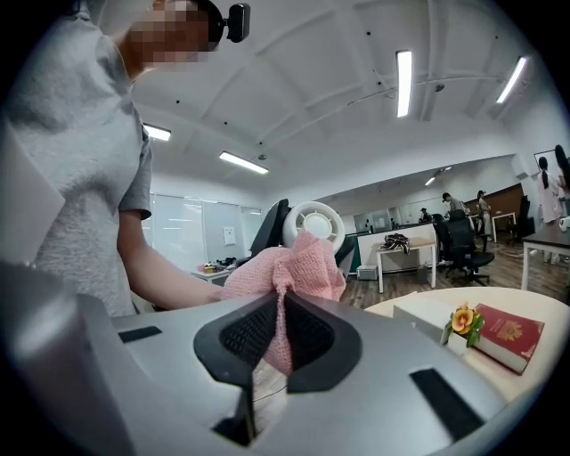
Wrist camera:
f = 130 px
Q1. In the actual world, the pink cloth at x=289, y=272 is how far from point x=243, y=145? I need it in metres. Roughly is fine.
A1. 3.7m

Q2. What's the z-distance of the pink cloth at x=289, y=272 from the camera? I need it in metres. Roughly is fine.
A2. 0.1m

Q3. If I'm looking through this camera, how far away is point x=340, y=118? I need it in metres. Roughly is fine.
A3. 2.5m

Q4. Is point x=407, y=207 at less than 2m from the camera? Yes or no?
A4. no

Q5. Could you figure out which of point x=230, y=157 and point x=321, y=126 is farther away?
A5. point x=321, y=126

Q6. Need depth of point x=380, y=118 from the camera. I need it in metres. Roughly is fine.
A6. 2.3m

Q7. Distance from camera to point x=399, y=261: does it exceed 1.1m? Yes or no?
A7. yes

